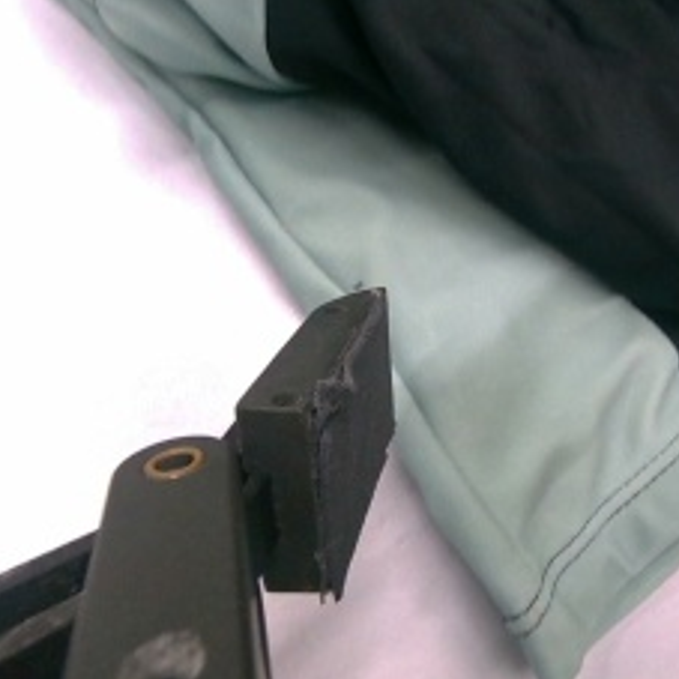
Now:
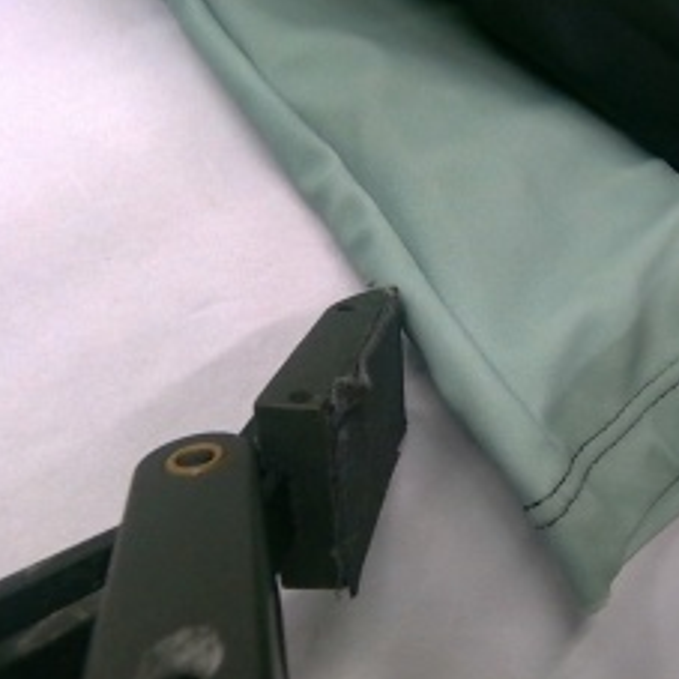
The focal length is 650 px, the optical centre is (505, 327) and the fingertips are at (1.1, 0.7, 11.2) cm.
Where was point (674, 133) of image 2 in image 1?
[634, 280]
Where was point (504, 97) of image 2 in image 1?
[492, 244]
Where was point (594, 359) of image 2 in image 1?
[561, 483]
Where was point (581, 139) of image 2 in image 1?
[558, 282]
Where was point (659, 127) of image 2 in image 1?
[622, 274]
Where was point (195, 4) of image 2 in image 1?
[221, 153]
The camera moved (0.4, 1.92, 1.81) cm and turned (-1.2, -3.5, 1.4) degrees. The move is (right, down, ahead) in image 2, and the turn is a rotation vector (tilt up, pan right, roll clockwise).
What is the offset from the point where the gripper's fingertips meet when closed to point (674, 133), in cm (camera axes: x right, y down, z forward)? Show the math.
Same point in image 1: (634, 280)
Lens distortion: small
With the camera's turn undone = (634, 280) rotated by (1.2, 3.5, -1.4) degrees = (675, 262)
Parallax in y = 262 - 133 = 129 px
Pixels from centre = 262 - 327 = -65 px
Depth = (focal length · move down - pixels from centre · move ahead) / parallax = (650 · 1.92 - (-65) · 1.81) / 129 = (1248 - (-117.65)) / 129 = 1365.65 / 129 = 10.6 cm
Right of the camera = (x - centre x) · depth / focal length = (674 - 505) · 10.6 / 650 = 2.8 cm
Down from the camera = (y - centre y) · depth / focal length = (133 - 327) · 10.6 / 650 = -3.2 cm
Offset = (right, down, depth) - fingertips = (2.8, -3.2, 10.6) - (1.1, 0.7, 11.2) = (1.7, -3.9, -0.6) cm
Would the fingertips close on that exact spot? no
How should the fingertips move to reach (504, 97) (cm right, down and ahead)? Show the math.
Same point in image 1: (492, 244)
Lens distortion: small
With the camera's turn undone = (492, 244) rotated by (1.2, 3.5, -1.4) degrees = (530, 230)
Parallax in y = 230 - 97 = 133 px
Pixels from centre = 230 - 327 = -97 px
Depth = (focal length · move down - pixels from centre · move ahead) / parallax = (650 · 1.92 - (-97) · 1.81) / 133 = (1248 - (-175.57)) / 133 = 1423.57 / 133 = 10.7 cm
Right of the camera = (x - centre x) · depth / focal length = (504 - 505) · 10.7 / 650 = 0.0 cm
Down from the camera = (y - centre y) · depth / focal length = (97 - 327) · 10.7 / 650 = -3.8 cm
Offset = (right, down, depth) - fingertips = (0.0, -3.8, 10.7) - (1.1, 0.7, 11.2) = (-1.1, -4.5, -0.5) cm
Would the fingertips close on that exact spot? no
